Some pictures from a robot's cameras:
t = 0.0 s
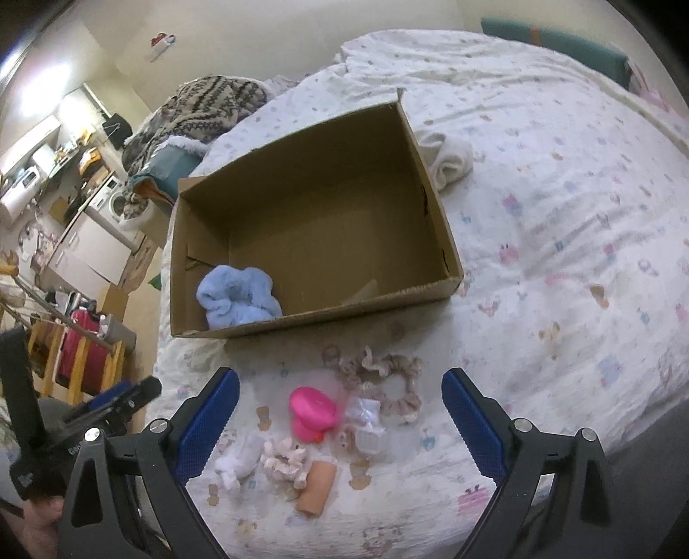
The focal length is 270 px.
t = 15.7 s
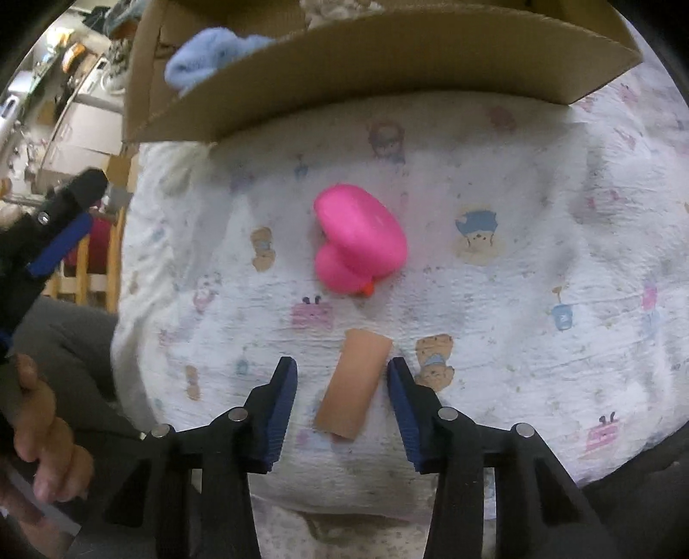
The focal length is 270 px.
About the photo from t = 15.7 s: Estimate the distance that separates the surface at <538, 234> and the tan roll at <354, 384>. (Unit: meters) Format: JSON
{"value_m": 0.104}

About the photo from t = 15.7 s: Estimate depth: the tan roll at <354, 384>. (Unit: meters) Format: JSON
{"value_m": 0.108}

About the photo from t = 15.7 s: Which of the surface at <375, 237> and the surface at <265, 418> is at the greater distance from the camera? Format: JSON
{"value": "surface at <375, 237>"}

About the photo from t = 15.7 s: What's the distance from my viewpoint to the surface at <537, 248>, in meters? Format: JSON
{"value_m": 0.090}

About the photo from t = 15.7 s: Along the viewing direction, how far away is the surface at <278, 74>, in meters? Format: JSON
{"value_m": 0.088}

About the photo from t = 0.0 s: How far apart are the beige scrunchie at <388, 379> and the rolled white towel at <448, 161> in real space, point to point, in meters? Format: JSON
{"value_m": 0.261}

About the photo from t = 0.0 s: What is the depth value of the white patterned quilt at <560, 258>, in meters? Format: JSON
{"value_m": 0.209}

